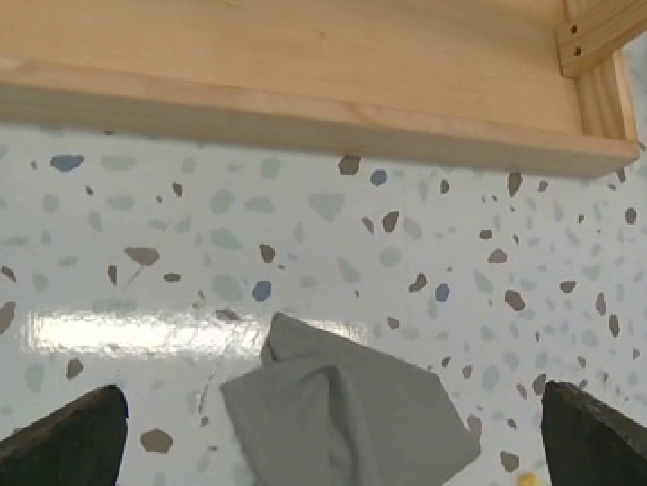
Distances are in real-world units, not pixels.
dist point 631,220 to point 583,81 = 13.7 centimetres.
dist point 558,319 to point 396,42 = 26.5 centimetres.
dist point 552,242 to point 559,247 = 0.9 centimetres.
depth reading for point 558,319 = 57.8 centimetres.
